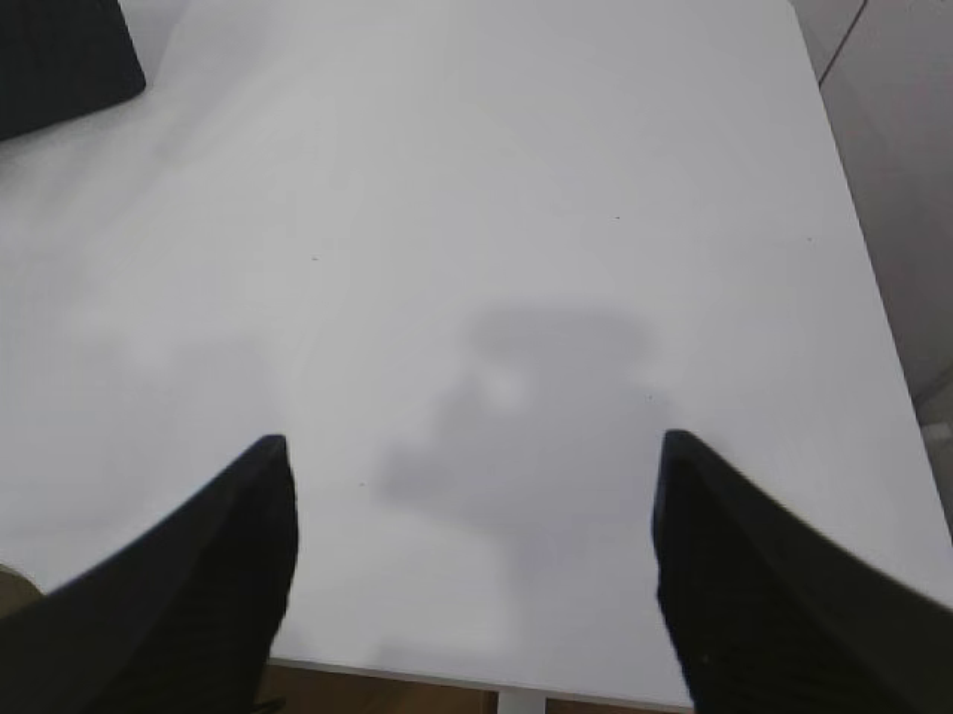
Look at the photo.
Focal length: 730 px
Pointing the fingers straight at the lunch bag at (60, 61) calls for a shift of 241mm to the left and 37mm up.
Depth-wise, along the approach, the lunch bag at (60, 61) lies in front of the fingers by 377mm.
